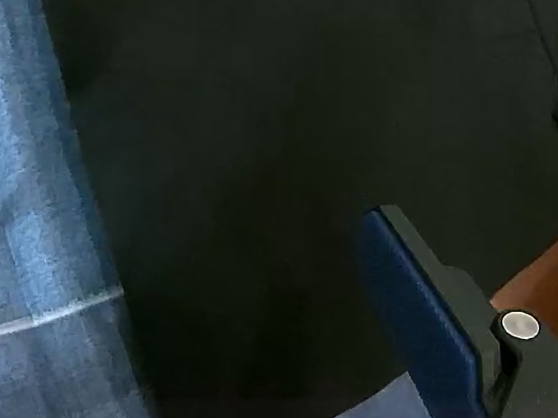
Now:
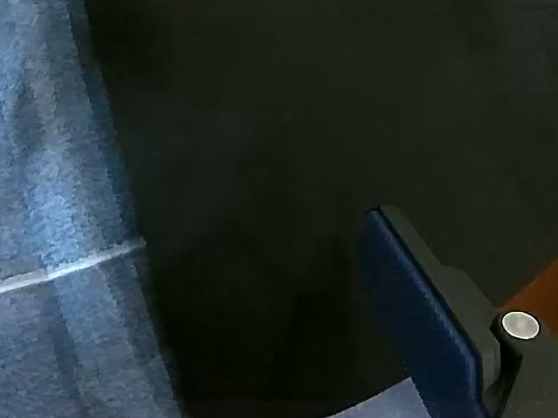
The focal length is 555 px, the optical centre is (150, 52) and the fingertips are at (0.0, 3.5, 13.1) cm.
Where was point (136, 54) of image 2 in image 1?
[109, 127]
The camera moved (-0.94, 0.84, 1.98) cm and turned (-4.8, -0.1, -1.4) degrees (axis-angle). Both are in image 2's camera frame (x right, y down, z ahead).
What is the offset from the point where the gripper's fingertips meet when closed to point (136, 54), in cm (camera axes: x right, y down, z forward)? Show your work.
Match in image 1: (109, 127)
Lens distortion: small
Without the rotation = (109, 127) rotated by (4.8, 0.1, 1.4) degrees = (109, 79)
Parallax in x = 109 - 136 = -27 px
Pixels from centre = 109 - 150 = -41 px
Depth = (focal length * move right - pixels from centre * move ahead) / parallax = (555 * (-0.94) - (-41) * 1.98) / (-27) = (-521.7 - (-81.18)) / (-27) = -440.52 / (-27) = 16.3 cm
Right of the camera = (x - centre x) * depth / focal length = (136 - 150) * 16.3 / 555 = -0.4 cm
Down from the camera = (y - centre y) * depth / focal length = (54 - 52) * 16.3 / 555 = 0.1 cm
Offset = (right, down, depth) - fingertips = (-0.4, 0.1, 16.3) - (0.0, 3.5, 13.1) = (-0.4, -3.4, 3.2) cm
Between the fingers? no
